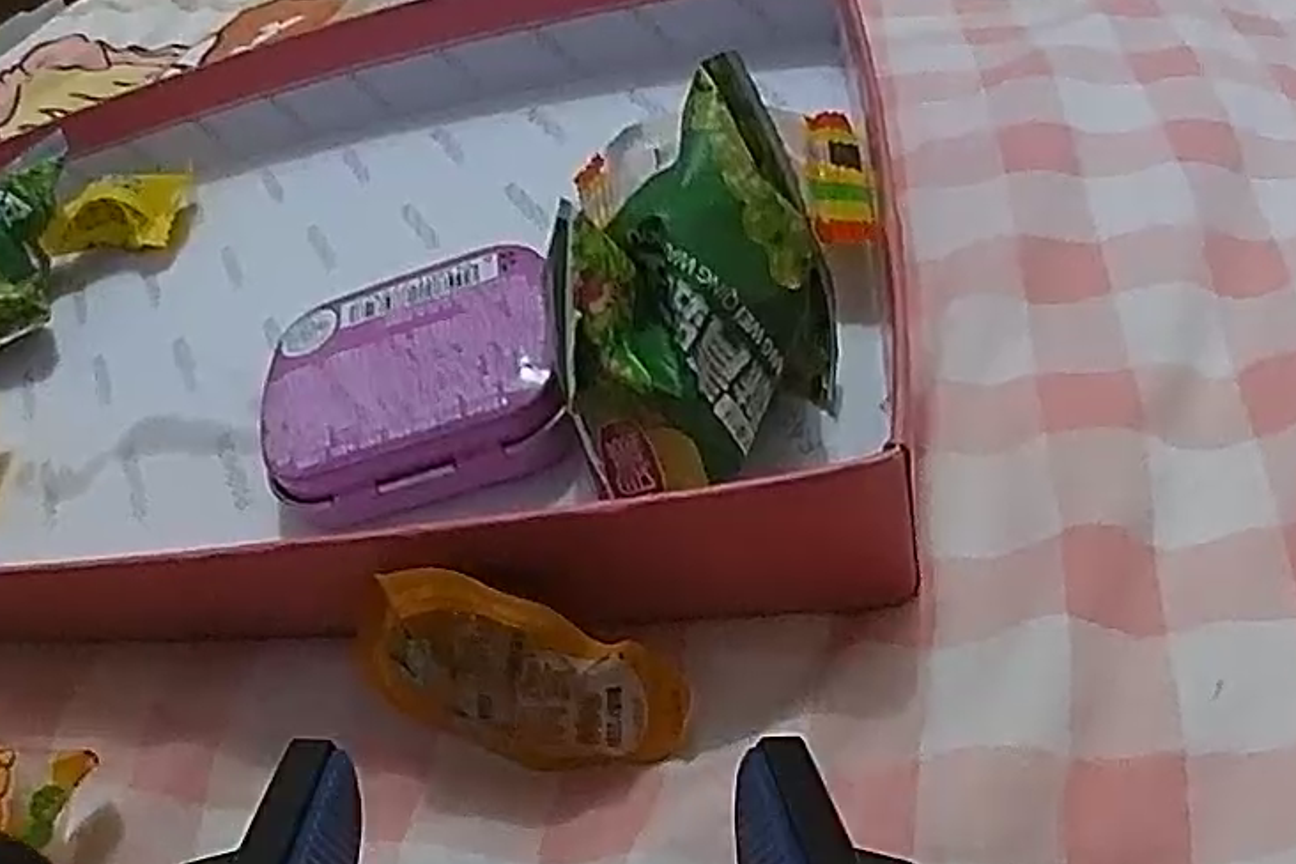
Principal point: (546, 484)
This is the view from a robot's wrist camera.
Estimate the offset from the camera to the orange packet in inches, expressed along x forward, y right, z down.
(5.6, -0.2, 0.9)
